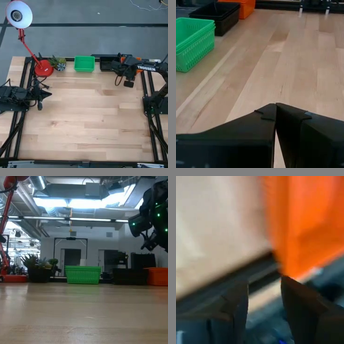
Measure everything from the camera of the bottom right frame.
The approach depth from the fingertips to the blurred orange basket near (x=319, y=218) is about 11.7 centimetres.
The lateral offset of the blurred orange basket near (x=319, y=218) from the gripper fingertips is 8.5 centimetres right.
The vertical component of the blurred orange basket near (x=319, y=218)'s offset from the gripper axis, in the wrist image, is 3.7 centimetres up.
